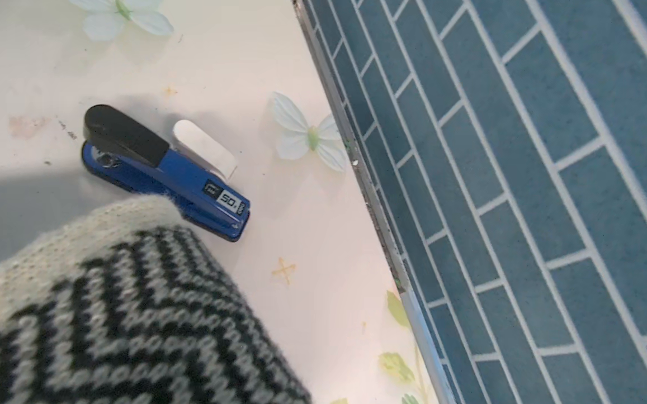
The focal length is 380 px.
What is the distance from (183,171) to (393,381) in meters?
0.27

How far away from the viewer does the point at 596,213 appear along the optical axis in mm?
283

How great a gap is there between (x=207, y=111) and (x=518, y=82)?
293 millimetres

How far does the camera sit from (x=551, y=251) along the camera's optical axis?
0.31m

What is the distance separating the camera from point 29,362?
81 millimetres

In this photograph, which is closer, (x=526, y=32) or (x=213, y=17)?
(x=526, y=32)

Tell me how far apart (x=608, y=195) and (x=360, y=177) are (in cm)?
27.0

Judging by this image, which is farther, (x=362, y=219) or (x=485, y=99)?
(x=362, y=219)

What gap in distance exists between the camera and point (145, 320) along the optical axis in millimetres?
93

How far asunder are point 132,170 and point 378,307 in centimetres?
27.1

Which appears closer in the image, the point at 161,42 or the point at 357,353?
the point at 357,353

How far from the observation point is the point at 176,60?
0.41 metres

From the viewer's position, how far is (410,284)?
472 millimetres

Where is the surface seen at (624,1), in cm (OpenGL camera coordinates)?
(18.6, 11.6, -25.7)

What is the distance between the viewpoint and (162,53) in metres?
0.41

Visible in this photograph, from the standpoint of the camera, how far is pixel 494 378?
381 millimetres

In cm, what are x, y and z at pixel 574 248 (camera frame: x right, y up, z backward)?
(18.8, -3.4, -29.8)

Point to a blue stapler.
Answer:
(163, 165)
